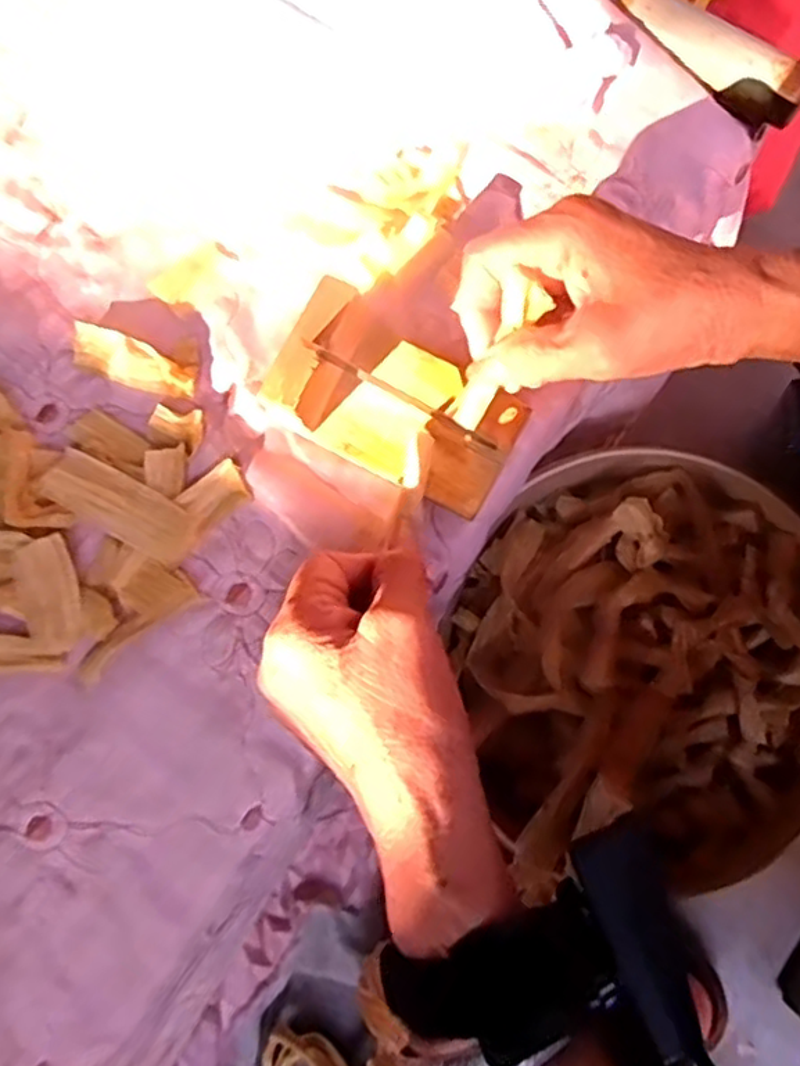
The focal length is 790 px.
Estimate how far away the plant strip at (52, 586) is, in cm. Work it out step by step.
Opposite edges: (37, 538), (61, 655)
Physical size ~ 5.7 cm
Size in pixels = sqrt((61 - 37)**2 + (655 - 538)**2) = 119 px
Distance from the camera = focal length * physical size / size in pixels = 790 * 5.7 / 119 = 37.8 cm
